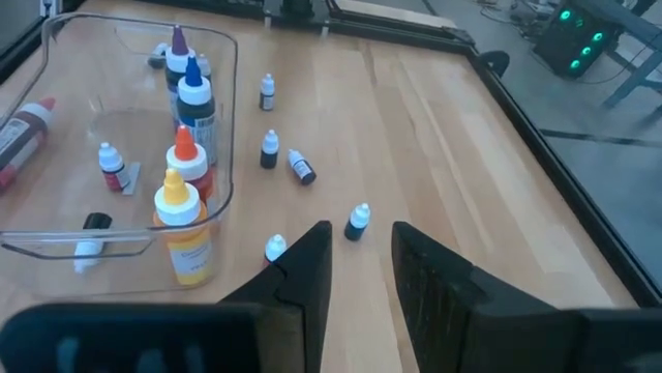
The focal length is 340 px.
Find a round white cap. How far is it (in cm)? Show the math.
Pixel: (276, 244)
Endpoints: (265, 255), (284, 239)
Size in the image = √((284 - 265)² + (255 - 239)²) = 25 px
Real size ≈ 2.2 cm
Depth = focal length × real size / size in the image = 340 × 2.2 / 25 = 29.9 cm
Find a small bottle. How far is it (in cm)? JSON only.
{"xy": [111, 162], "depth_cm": 29.8}
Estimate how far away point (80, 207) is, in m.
0.305
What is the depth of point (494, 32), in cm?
355.6
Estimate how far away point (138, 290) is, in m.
0.269
